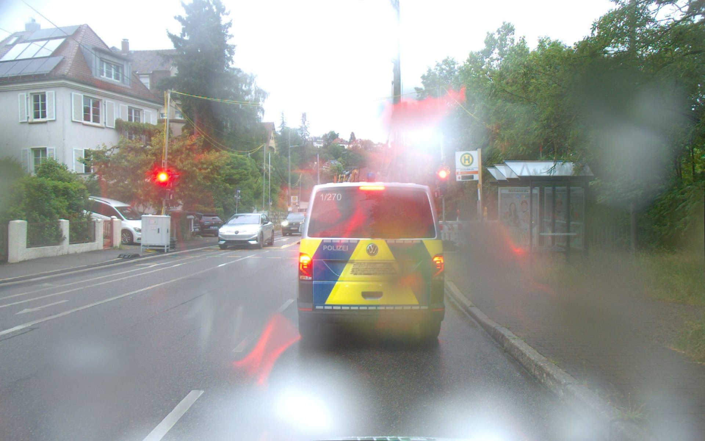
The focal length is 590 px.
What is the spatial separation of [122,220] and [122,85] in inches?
707

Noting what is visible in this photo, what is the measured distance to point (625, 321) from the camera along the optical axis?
8424mm

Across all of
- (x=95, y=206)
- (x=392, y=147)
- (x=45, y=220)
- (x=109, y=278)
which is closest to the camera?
(x=109, y=278)

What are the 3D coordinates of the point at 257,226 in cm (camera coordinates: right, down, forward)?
(-444, 40, 2621)

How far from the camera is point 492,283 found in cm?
1294

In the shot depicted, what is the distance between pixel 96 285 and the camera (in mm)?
12577

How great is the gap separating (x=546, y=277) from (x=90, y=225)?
1655 cm

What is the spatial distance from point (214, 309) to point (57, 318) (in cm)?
234

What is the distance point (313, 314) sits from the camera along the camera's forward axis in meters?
6.91

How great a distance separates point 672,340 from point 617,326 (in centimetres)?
86

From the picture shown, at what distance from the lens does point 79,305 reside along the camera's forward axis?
387 inches

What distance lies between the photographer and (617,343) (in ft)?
21.7

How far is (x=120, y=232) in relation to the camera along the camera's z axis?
23.4 metres

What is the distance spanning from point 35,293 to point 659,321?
1076 centimetres

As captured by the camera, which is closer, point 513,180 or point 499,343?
point 499,343

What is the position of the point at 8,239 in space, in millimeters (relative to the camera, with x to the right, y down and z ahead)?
(-10095, 626, 17125)

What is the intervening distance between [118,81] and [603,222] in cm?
3072

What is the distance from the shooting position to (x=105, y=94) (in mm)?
36358

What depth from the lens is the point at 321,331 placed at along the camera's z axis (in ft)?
22.8

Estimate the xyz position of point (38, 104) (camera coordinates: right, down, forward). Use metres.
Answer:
(-18.41, -6.17, 34.17)

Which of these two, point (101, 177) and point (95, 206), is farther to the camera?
point (101, 177)

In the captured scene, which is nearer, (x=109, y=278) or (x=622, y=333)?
(x=622, y=333)

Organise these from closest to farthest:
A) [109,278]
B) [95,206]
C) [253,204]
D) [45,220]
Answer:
[109,278]
[45,220]
[95,206]
[253,204]
